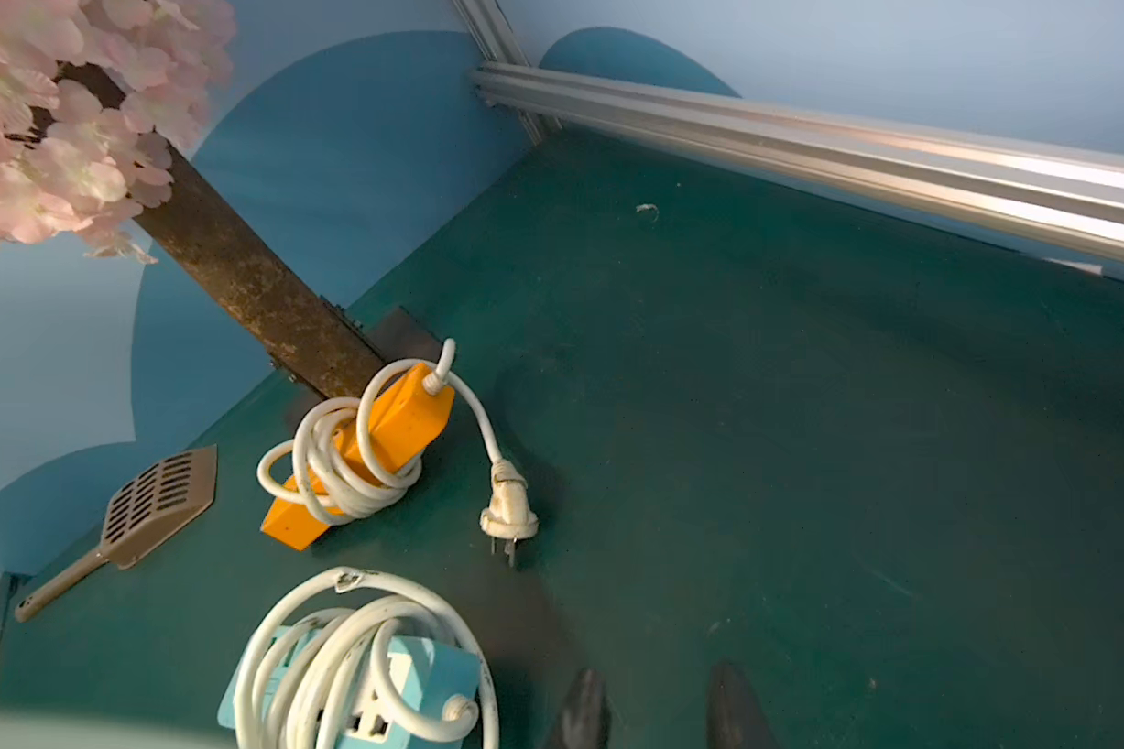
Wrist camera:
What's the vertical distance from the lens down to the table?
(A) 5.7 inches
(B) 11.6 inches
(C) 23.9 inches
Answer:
(B) 11.6 inches
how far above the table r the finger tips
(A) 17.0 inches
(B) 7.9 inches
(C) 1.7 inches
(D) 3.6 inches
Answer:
(B) 7.9 inches
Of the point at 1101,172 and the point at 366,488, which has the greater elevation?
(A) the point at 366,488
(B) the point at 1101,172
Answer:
(B) the point at 1101,172
